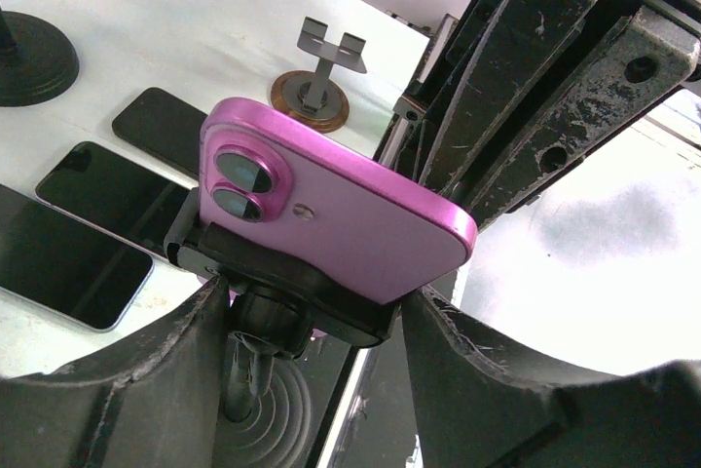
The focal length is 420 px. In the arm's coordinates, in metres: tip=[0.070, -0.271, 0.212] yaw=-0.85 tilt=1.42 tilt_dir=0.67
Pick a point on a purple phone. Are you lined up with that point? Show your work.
Purple phone: at (295, 192)
Where the gripper would land if it went straight down: (244, 390)
Offset right in the picture ≈ -0.022 m (as if seen from straight overhead; perspective puts the point's pixel right of the landing spot)
Offset up in the picture ≈ -0.001 m
Picture right, in the arm's axes = (cos(yaw), sin(yaw)) = (cos(-0.85), sin(-0.85)) = (0.660, -0.751)
Picture up, in the arm's axes = (-sin(yaw), cos(yaw)) = (0.751, 0.660)
Move = offset right × picture right + offset up × picture up = -0.022 × (0.660, -0.751) + (-0.001) × (0.751, 0.660) = (-0.015, 0.016) m
Target = tip + move = (0.070, -0.271) + (-0.015, 0.016) = (0.055, -0.255) m
Distance to move = √((-0.015)² + 0.016²) = 0.022 m
Lined up (within 0.02 m)? 0.022 ≥ 0.02, so no
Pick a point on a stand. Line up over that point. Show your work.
Stand: at (2, 56)
Where the gripper would land if it went straight down: (244, 390)
Offset right in the picture ≈ -0.250 m
Offset up in the picture ≈ 0.274 m
Picture right, in the arm's axes = (cos(yaw), sin(yaw)) = (cos(-0.85), sin(-0.85)) = (0.660, -0.751)
Picture up, in the arm's axes = (-sin(yaw), cos(yaw)) = (0.751, 0.660)
Move = offset right × picture right + offset up × picture up = -0.250 × (0.660, -0.751) + 0.274 × (0.751, 0.660) = (0.041, 0.369) m
Target = tip + move = (0.070, -0.271) + (0.041, 0.369) = (0.111, 0.098) m
Distance to move = √(0.041² + 0.369²) = 0.371 m
Already lined up (within 0.02 m)? 0.371 ≥ 0.02, so no
